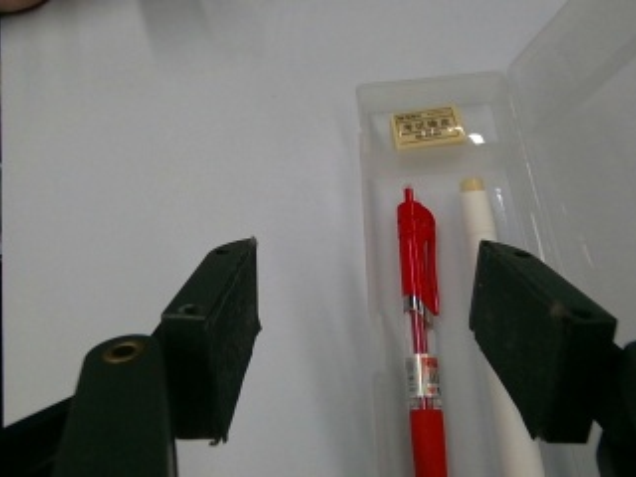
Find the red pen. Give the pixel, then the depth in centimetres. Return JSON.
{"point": [420, 269], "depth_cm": 18}
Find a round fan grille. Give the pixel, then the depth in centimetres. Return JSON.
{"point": null, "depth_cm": null}
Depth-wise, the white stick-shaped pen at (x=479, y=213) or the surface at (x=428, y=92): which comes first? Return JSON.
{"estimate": "white stick-shaped pen at (x=479, y=213)"}
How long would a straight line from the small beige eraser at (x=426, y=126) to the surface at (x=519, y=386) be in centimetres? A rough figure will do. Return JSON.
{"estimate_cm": 15}
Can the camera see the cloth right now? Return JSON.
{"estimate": false}
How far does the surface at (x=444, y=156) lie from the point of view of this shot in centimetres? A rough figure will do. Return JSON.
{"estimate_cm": 21}
